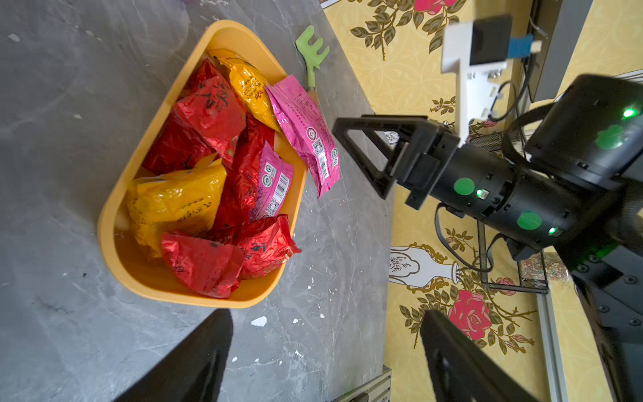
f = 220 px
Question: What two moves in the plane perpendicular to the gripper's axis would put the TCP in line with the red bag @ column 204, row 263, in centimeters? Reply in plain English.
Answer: The alignment correction needed for the red bag @ column 204, row 263 in the gripper's own frame is 8.5 centimeters to the left and 2.5 centimeters down.

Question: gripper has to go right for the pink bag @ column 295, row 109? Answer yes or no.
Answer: no

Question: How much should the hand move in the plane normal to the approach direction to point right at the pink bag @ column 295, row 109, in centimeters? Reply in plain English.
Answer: The alignment correction needed for the pink bag @ column 295, row 109 in the gripper's own frame is 3.0 centimeters to the left and 5.5 centimeters up.

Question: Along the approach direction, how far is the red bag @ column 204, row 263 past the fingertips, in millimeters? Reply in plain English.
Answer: Moving straight along its axis, the tool tip reaches the level of the red bag @ column 204, row 263 after 61 millimeters.

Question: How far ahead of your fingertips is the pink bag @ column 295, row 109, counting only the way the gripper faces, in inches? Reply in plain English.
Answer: The forward distance from the fingertips along the tool axis to the pink bag @ column 295, row 109 is 8.0 inches.

